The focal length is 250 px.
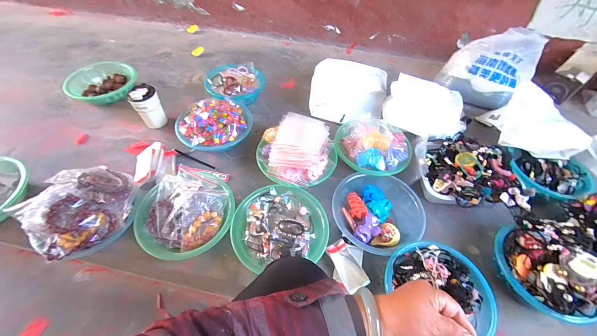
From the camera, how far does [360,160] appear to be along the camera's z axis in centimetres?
76.2

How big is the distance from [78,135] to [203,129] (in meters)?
0.466

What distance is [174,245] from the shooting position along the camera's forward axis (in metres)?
0.621

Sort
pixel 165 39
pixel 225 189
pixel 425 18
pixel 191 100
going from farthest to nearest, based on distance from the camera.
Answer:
pixel 165 39 > pixel 425 18 > pixel 191 100 > pixel 225 189

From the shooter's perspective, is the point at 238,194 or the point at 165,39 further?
the point at 165,39

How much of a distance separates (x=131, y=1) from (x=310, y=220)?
151.2 cm

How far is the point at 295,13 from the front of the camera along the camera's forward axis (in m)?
1.231

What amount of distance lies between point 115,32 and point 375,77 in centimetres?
128.8

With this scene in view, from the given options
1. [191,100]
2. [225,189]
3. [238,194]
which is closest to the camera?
[225,189]

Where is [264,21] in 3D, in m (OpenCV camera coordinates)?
(-0.174, -0.748, 1.297)

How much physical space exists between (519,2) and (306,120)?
3.524ft

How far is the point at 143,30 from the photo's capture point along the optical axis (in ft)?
4.273

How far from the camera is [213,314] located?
0.944ft

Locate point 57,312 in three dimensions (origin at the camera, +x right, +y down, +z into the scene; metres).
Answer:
(-0.708, 0.426, 0.748)

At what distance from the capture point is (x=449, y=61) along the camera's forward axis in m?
1.122

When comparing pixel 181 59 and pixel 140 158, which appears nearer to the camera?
pixel 140 158

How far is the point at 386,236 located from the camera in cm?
66.0

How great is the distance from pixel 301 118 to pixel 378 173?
28.6 cm

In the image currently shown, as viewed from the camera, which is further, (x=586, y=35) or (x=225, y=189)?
(x=586, y=35)

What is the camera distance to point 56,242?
1.853 feet

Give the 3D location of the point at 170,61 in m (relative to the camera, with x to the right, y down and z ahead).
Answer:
(-0.592, -0.493, 1.178)

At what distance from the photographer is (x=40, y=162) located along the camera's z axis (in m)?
0.842

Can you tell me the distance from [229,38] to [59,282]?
1.240m
